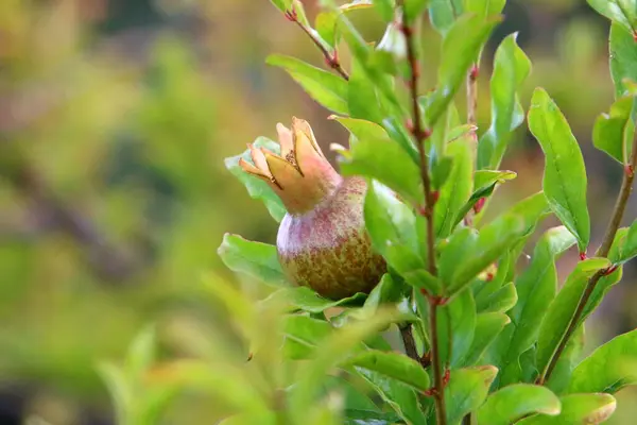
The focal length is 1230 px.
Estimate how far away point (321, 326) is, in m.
0.323
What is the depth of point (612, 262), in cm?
32.7
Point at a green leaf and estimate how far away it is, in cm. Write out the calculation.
Position in the image: (561, 165)
Opposite edges: (539, 88), (584, 250)
Apparent size = √((584 - 539)² + (250 - 88)²) = 168 px
Real size ≈ 4.6 cm
Depth = focal length · real size / apparent size = 1230 · 4.6 / 168 = 33.7 cm
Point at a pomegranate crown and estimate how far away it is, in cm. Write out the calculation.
Position in the image: (294, 168)
Opposite edges: (251, 145), (323, 199)
Apparent size = √((323 - 251)² + (199 - 145)²) = 90 px
Real size ≈ 2.6 cm
Depth = focal length · real size / apparent size = 1230 · 2.6 / 90 = 35.5 cm
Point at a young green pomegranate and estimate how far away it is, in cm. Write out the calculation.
Position in the image: (317, 217)
Opposite edges: (277, 125), (354, 293)
Apparent size = √((354 - 277)² + (293 - 125)²) = 185 px
Real size ≈ 5.1 cm
Depth = focal length · real size / apparent size = 1230 · 5.1 / 185 = 33.9 cm
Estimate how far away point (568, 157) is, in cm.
33.4
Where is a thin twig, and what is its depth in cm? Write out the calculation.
Position in the image: (317, 43)
Opposite edges: (288, 11), (348, 80)
Apparent size = √((348 - 288)² + (80 - 11)²) = 91 px
Real size ≈ 2.6 cm
Depth = focal length · real size / apparent size = 1230 · 2.6 / 91 = 35.1 cm
